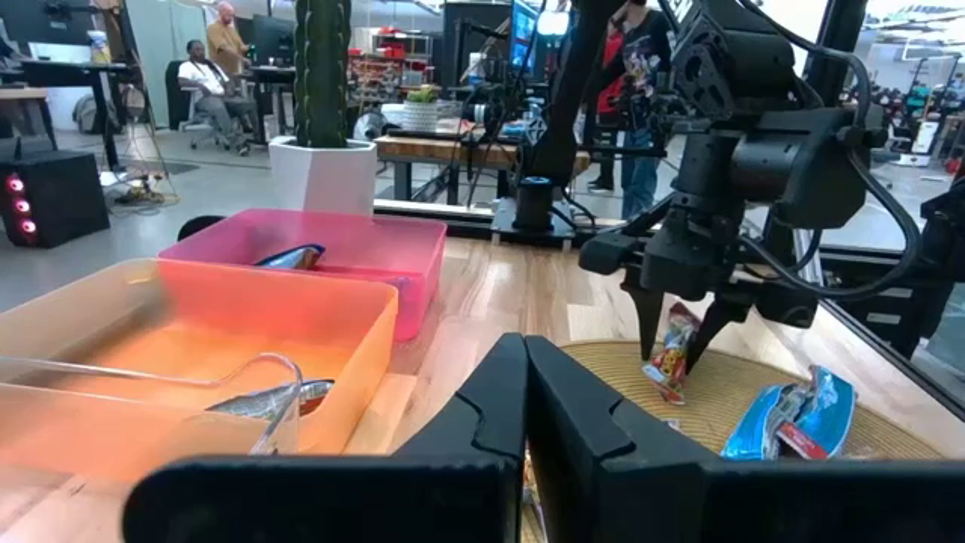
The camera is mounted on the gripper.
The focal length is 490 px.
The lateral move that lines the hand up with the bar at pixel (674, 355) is 146mm right.
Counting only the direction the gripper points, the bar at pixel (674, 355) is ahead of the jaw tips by 264mm.
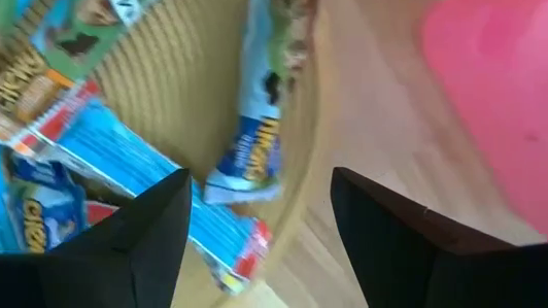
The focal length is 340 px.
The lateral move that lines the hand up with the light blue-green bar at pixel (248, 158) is 2mm left.
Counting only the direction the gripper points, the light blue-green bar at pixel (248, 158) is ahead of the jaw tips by 46mm.
